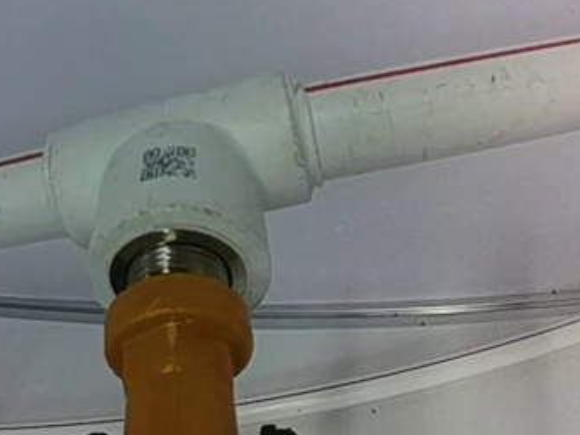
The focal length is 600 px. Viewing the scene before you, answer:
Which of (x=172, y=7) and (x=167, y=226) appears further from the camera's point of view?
(x=172, y=7)

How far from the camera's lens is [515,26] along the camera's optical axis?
1.441ft

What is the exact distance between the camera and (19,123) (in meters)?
0.558

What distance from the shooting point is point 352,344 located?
1.918ft

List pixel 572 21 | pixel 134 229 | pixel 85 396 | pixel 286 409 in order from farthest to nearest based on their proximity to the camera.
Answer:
pixel 85 396 > pixel 286 409 > pixel 572 21 > pixel 134 229

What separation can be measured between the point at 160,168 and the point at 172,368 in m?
0.046

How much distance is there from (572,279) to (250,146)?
1.836ft

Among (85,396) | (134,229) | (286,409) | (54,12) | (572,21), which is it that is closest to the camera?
(134,229)

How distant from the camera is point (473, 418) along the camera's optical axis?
0.490 meters

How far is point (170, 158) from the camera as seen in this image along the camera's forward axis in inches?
4.87

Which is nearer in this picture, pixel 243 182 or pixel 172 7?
pixel 243 182

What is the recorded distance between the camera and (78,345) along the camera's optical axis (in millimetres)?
637

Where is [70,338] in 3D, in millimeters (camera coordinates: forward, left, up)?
(647, 249, -144)

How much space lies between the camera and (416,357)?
0.556 metres

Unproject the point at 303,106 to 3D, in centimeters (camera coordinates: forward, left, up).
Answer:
(13.3, -0.3, 2.5)

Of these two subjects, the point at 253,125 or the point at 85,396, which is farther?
the point at 85,396

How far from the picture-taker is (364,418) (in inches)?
20.11

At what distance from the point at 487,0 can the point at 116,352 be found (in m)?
0.423

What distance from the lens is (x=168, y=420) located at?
0.085m

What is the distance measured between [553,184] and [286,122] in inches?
18.29

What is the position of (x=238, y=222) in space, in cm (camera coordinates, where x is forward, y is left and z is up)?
(11.7, 1.0, -0.1)

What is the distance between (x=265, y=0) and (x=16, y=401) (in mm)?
479

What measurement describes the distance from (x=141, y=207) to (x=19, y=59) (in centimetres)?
47.9
